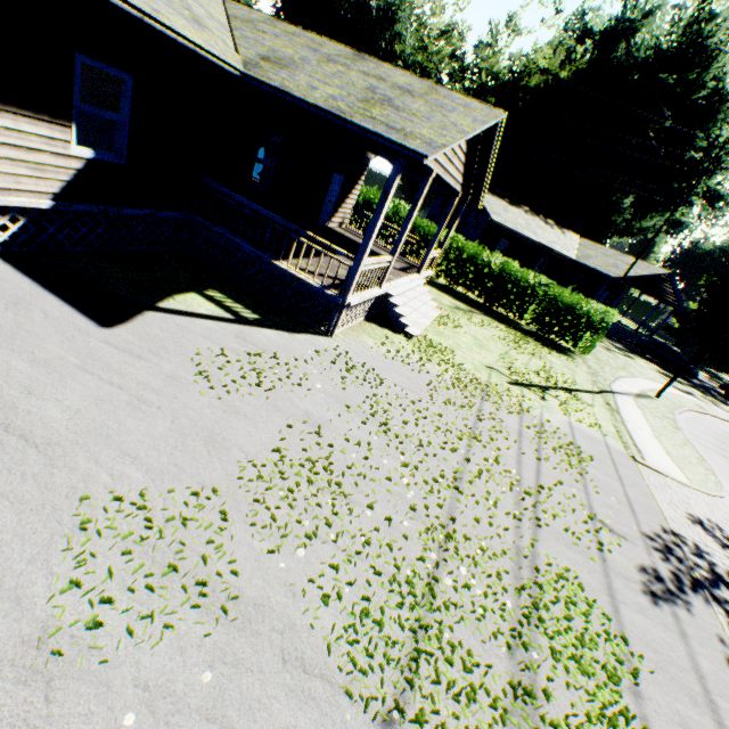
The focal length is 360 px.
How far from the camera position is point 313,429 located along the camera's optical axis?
6039 millimetres

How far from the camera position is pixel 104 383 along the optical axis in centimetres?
509

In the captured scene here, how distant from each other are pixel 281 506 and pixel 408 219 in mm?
8294

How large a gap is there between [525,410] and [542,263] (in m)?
31.3

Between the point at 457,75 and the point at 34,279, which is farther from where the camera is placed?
the point at 457,75

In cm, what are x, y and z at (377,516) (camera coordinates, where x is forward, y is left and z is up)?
(505, -18, -211)

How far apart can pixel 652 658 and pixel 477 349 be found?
386 inches

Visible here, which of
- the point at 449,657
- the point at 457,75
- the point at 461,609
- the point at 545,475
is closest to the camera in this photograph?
the point at 449,657

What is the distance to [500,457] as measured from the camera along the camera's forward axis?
25.1 ft

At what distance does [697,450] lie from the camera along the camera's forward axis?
13.6 metres

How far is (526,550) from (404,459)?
2303mm

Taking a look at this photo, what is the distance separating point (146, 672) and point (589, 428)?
1207 cm

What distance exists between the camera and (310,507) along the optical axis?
4.73 meters

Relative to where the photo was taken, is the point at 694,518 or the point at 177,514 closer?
the point at 177,514

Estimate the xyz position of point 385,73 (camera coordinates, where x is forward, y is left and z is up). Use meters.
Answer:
(10.47, -0.61, 8.36)

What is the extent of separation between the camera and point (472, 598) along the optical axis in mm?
4562

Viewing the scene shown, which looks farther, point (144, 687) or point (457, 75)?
point (457, 75)

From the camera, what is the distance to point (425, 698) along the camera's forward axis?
345 cm

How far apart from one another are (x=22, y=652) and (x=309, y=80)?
10.1m

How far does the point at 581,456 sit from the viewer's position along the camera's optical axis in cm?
936

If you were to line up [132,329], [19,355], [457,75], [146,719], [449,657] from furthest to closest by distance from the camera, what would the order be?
[457,75], [132,329], [19,355], [449,657], [146,719]

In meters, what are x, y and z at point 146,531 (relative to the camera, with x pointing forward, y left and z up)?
(3.70, 2.21, -1.69)

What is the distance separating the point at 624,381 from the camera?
62.2 ft
